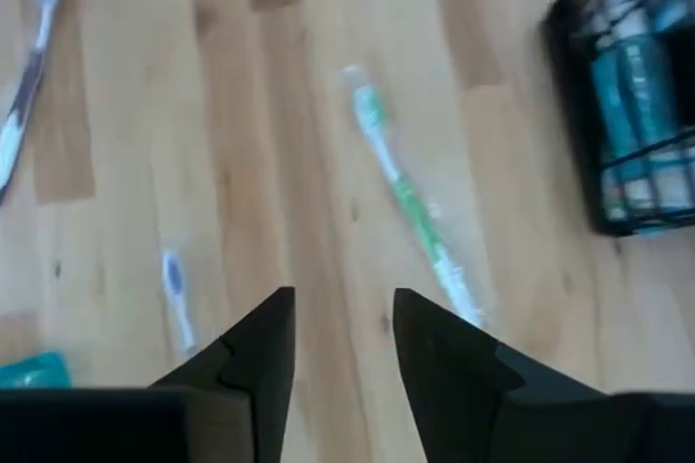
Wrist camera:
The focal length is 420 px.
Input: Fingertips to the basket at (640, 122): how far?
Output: 0.234 m.
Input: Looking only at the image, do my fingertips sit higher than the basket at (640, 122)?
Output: No.
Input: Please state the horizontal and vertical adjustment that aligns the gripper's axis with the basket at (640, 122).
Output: Right by 0.180 m, then up by 0.032 m.
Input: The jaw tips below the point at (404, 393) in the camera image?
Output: No.
